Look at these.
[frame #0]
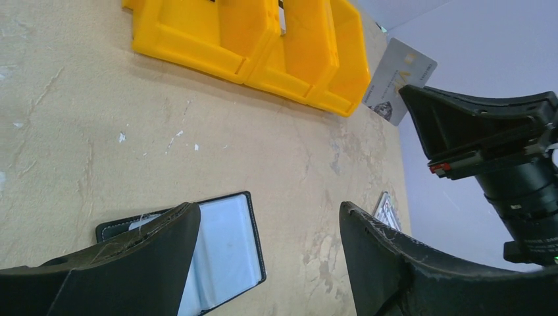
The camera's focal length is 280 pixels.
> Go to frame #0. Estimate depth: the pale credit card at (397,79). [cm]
29.9
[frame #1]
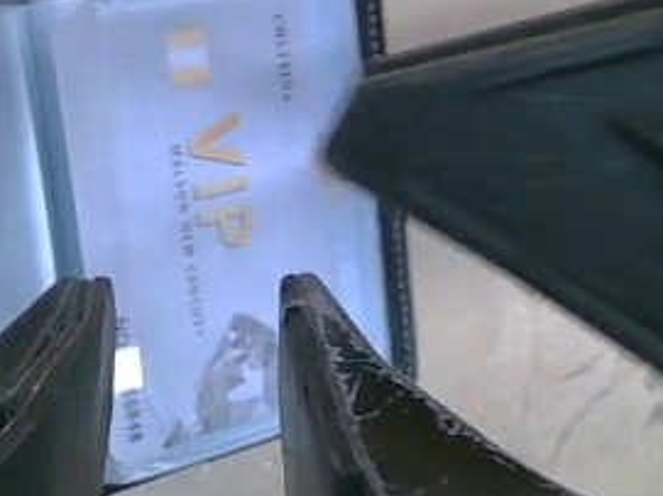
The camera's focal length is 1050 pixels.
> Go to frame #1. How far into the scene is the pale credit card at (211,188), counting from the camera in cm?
20.4
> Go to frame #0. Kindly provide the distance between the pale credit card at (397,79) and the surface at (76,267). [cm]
31.0
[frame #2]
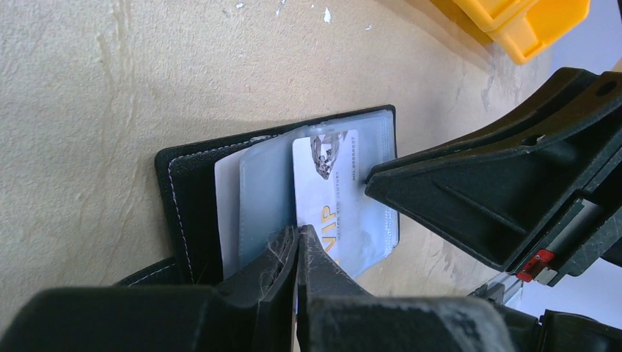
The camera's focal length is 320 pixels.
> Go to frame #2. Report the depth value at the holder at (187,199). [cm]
11.8
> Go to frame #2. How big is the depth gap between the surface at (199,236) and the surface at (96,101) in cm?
2.6
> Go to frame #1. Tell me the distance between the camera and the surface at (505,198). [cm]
13.2
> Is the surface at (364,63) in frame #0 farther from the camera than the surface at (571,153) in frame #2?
yes
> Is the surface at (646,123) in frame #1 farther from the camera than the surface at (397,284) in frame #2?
no
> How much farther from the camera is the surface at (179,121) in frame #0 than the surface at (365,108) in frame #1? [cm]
14.6
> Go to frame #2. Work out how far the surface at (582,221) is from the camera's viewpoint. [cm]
14.0
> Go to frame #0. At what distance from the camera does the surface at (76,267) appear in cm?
6.4
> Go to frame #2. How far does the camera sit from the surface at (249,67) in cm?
13.4
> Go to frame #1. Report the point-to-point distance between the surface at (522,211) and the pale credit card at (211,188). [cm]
8.6
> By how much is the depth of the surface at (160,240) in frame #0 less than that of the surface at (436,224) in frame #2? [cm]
6.7
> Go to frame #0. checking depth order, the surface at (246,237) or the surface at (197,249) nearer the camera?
surface at (197,249)
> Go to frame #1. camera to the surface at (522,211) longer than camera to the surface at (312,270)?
no
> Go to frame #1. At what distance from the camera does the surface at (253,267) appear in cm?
21.2
